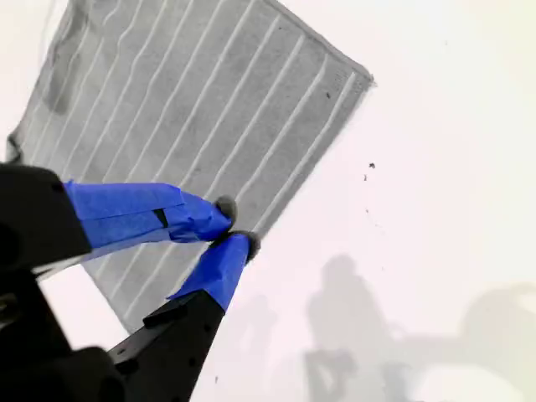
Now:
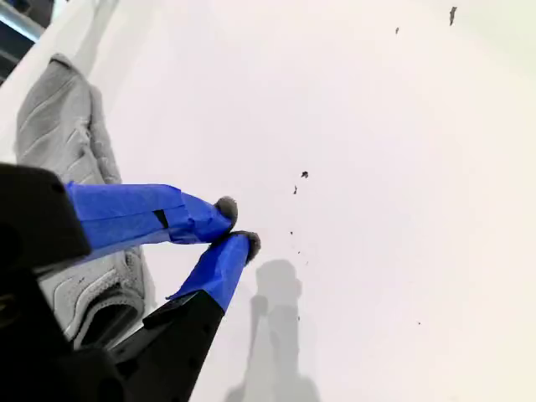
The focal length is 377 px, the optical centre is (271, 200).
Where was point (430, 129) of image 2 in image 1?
[477, 143]
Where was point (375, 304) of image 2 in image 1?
[437, 265]
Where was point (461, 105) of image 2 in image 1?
[500, 127]
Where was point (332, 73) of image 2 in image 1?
[390, 78]
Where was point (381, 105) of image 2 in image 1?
[437, 116]
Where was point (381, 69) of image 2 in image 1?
[436, 82]
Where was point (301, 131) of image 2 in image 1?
[368, 131]
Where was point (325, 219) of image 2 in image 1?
[395, 206]
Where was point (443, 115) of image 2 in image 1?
[486, 133]
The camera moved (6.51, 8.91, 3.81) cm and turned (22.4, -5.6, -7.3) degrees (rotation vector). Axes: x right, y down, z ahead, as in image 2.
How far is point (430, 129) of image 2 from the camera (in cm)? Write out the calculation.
In image 1: (477, 143)
Lens distortion: small
Corrected for the turn = (477, 143) rotated by (-22.4, 5.6, 7.3) degrees = (532, 326)
Shift in y = 326 - 129 = 197 px
Pixels from centre = 326 - 200 = 126 px
Depth = (focal length · move down - pixels from centre · move ahead) / shift = (377 · 8.91 - 126 · 3.81) / 197 = (3359.07 - 480.06) / 197 = 2879.01 / 197 = 14.6 cm
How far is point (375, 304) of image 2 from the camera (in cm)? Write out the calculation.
In image 1: (437, 265)
Lens distortion: small
Corrected for the turn = (437, 265) rotated by (-22.4, 5.6, 7.3) degrees = (497, 477)
Shift in y = 477 - 304 = 173 px
Pixels from centre = 477 - 200 = 277 px
Depth = (focal length · move down - pixels from centre · move ahead) / shift = (377 · 8.91 - 277 · 3.81) / 173 = (3359.07 - 1055.37) / 173 = 2303.7 / 173 = 13.3 cm
